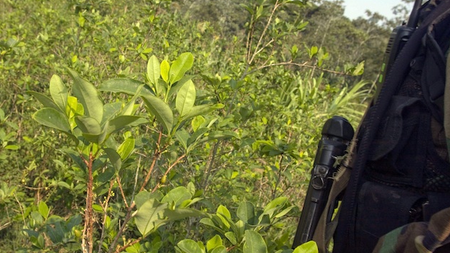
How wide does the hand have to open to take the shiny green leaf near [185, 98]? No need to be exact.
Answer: 0.03 m
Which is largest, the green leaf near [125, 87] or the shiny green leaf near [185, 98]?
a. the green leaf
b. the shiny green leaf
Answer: a. the green leaf
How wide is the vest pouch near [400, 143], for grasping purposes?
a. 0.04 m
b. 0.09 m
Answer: b. 0.09 m
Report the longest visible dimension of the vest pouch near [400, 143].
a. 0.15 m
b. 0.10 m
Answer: a. 0.15 m
